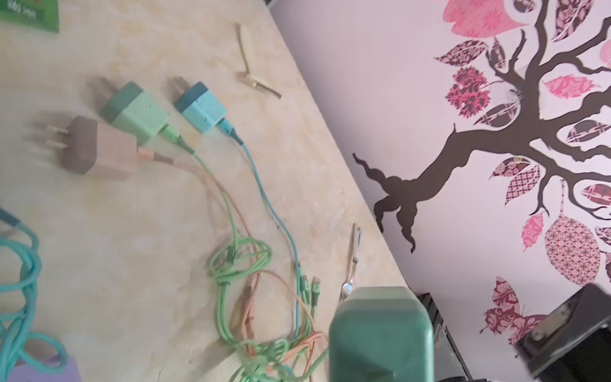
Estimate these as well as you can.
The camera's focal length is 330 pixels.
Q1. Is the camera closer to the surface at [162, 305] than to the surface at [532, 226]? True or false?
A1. True

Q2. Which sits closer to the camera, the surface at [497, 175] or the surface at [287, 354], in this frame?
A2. the surface at [287, 354]

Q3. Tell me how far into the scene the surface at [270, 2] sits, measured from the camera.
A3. Roughly 79.7 cm.

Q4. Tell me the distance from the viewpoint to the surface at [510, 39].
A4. Roughly 55.9 cm.

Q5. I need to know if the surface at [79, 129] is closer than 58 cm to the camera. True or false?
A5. True

